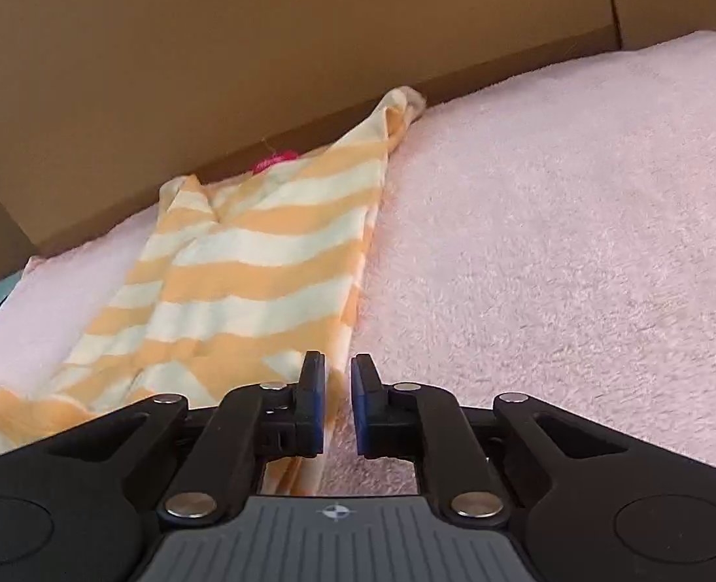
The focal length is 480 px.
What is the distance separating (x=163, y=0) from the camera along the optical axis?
310mm

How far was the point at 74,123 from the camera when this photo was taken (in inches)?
15.31

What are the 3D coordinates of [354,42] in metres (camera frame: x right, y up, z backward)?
(-0.001, 0.184, -0.332)

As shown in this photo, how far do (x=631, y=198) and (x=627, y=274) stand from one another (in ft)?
0.15

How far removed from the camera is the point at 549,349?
14.1 cm

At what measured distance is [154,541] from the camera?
0.05 m

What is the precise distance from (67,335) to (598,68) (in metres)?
0.43

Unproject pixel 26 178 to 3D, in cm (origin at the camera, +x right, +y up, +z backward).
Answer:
(-36.0, 11.6, -43.4)

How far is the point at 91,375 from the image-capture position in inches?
8.72

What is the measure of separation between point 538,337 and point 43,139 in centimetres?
47.8

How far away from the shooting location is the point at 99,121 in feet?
1.27

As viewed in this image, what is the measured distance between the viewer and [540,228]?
0.19 m

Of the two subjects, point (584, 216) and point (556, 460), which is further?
point (584, 216)

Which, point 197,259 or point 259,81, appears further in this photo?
point 259,81

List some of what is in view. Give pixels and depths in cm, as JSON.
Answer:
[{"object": "pink blanket", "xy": [628, 212], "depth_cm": 16.9}]

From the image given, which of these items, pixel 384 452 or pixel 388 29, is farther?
pixel 388 29

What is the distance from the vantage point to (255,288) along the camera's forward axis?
23.0 cm
